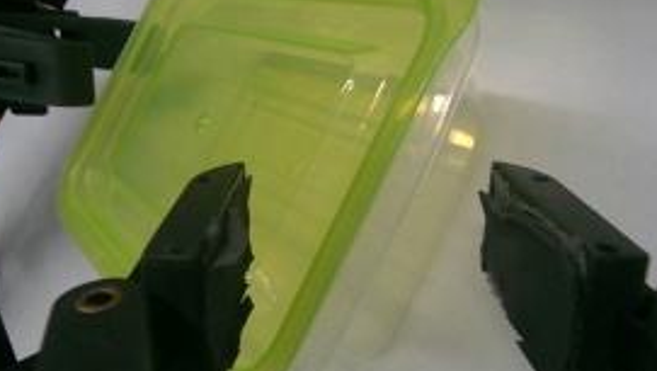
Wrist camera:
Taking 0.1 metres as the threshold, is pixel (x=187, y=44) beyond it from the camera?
Yep.

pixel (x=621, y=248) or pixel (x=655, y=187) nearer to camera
Should be pixel (x=621, y=248).

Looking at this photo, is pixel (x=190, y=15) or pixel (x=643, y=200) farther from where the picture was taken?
Pixel (x=190, y=15) is the more distant one.

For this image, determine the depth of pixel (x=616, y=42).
It's about 0.133 metres away.

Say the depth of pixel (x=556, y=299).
Somewhere near 0.076 metres.

